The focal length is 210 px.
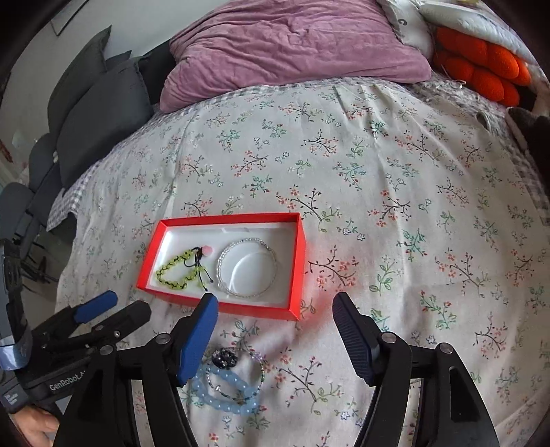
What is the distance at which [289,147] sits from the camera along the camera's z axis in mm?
307

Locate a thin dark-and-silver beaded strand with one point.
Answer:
[226, 395]

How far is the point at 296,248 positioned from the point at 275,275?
3.5 centimetres

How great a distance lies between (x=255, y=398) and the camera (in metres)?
0.17

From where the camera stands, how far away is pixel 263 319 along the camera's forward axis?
0.21 m

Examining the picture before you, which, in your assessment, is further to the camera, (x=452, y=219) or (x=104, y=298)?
(x=452, y=219)

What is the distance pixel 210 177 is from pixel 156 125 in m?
0.40

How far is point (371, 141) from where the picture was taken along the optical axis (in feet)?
0.90

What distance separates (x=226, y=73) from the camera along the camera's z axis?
1.386ft

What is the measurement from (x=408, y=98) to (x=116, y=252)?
66.0 cm

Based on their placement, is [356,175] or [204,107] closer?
[356,175]

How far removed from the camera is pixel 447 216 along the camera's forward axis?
203mm

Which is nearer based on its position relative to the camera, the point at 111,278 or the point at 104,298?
the point at 104,298

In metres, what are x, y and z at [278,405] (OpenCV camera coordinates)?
(0.003, 0.155, 0.158)

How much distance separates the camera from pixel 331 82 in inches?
15.59

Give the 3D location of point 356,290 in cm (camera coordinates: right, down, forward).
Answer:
(8.0, 4.8, 19.6)

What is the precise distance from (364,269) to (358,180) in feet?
0.40

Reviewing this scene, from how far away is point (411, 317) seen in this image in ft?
0.56
